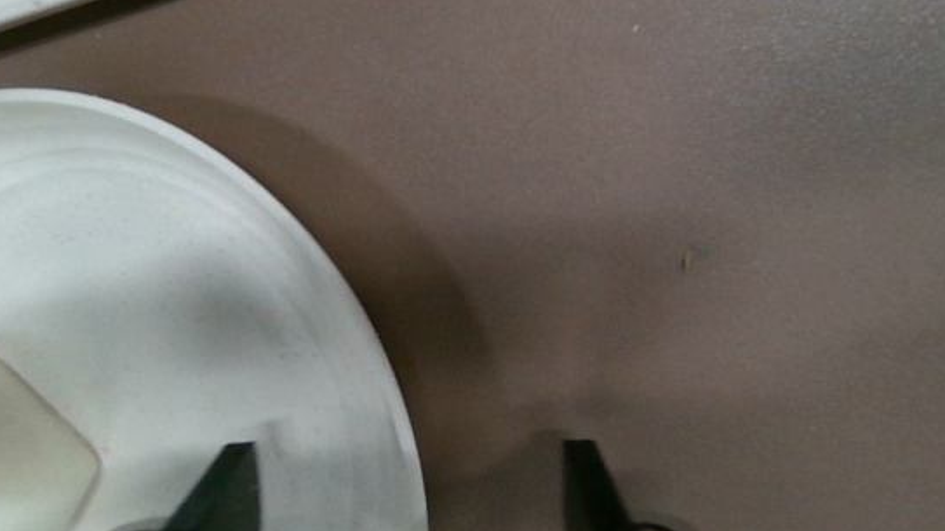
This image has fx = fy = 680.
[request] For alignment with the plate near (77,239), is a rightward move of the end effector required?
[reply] no
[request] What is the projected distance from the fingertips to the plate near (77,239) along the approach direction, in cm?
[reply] 2.4 cm
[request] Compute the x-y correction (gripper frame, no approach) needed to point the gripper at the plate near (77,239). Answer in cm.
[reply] left: 9.1 cm and up: 5.2 cm
